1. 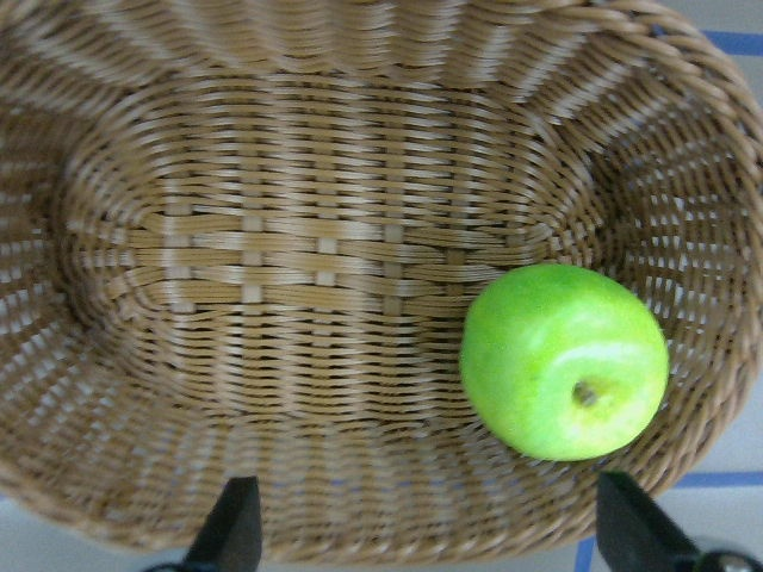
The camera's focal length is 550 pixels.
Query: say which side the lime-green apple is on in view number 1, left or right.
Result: Right
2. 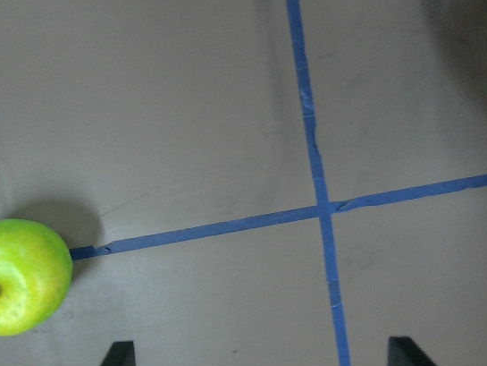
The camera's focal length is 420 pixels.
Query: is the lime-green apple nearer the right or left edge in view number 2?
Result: Left
